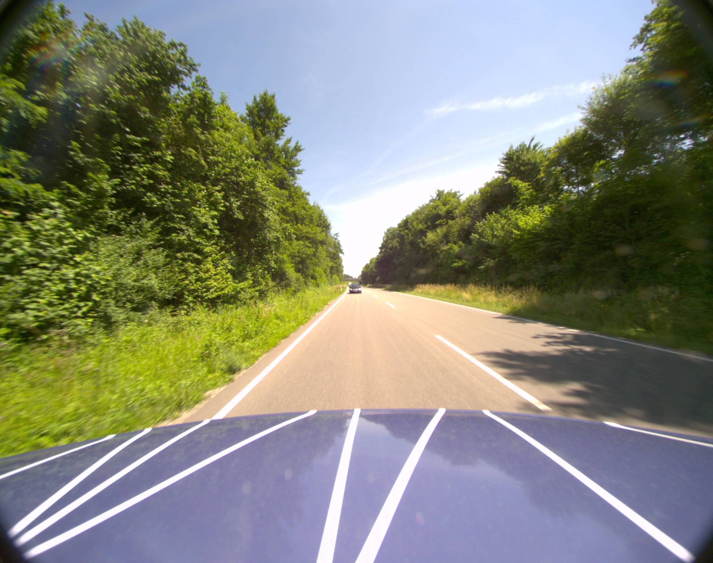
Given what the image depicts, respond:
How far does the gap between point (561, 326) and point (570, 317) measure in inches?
62.1

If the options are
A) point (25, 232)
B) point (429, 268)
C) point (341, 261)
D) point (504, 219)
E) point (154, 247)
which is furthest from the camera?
point (341, 261)

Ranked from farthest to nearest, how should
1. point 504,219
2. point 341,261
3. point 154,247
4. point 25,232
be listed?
point 341,261 → point 504,219 → point 154,247 → point 25,232

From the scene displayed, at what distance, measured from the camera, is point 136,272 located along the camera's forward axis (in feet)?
23.9

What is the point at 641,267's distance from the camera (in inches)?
406

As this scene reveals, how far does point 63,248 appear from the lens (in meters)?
5.37

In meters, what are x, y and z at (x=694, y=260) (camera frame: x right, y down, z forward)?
(11.55, -0.81, 8.58)

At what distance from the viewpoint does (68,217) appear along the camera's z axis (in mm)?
5692

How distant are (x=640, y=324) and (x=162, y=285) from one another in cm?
1428

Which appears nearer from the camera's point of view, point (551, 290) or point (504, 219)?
point (551, 290)

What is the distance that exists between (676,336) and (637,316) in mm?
1150

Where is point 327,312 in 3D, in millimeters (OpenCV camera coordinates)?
(-1682, 1579, 13960)

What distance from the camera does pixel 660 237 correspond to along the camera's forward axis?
11.1 meters

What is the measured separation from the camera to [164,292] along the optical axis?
8.57 meters

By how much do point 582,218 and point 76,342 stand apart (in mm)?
19175

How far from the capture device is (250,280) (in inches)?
573

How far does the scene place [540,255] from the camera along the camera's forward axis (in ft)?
56.3

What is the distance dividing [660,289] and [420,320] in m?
9.01

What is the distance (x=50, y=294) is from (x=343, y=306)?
534 inches

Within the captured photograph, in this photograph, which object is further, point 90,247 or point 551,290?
point 551,290

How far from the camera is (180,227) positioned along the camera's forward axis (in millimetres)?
8658

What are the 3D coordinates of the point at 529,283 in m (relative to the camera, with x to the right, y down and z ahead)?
(11.05, -0.08, 16.14)

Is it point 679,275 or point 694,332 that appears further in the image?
point 679,275
